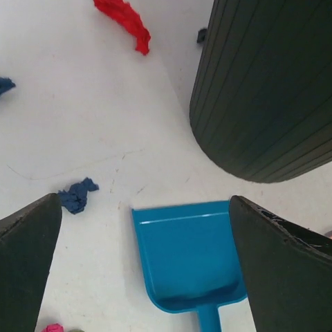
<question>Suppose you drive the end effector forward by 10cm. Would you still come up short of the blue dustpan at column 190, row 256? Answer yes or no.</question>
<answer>No</answer>
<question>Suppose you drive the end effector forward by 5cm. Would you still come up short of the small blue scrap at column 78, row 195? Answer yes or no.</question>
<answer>Yes</answer>
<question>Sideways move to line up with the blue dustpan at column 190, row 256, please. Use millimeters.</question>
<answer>51mm to the right</answer>
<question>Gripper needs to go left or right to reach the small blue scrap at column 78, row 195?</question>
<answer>Left</answer>
